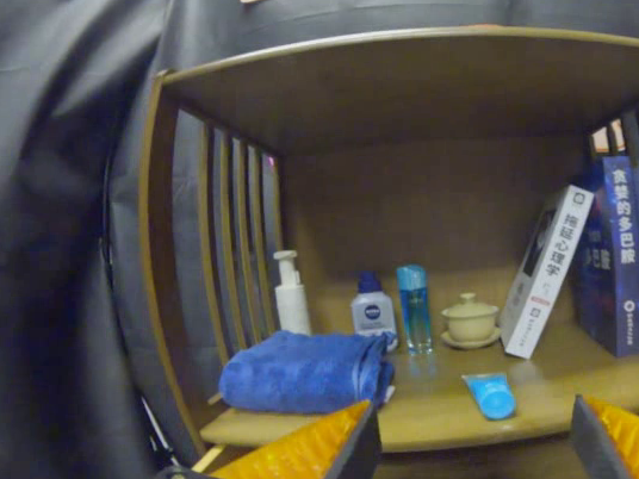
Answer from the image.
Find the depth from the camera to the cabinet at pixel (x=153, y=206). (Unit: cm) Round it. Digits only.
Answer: 34
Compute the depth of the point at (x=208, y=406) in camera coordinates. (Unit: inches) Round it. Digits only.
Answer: 14
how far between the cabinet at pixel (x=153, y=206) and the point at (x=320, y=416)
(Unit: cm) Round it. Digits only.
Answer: 27
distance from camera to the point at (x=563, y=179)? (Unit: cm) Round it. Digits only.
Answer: 55
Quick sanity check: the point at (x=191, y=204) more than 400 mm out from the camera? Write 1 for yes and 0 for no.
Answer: 1
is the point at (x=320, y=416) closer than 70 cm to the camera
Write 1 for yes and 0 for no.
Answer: 1
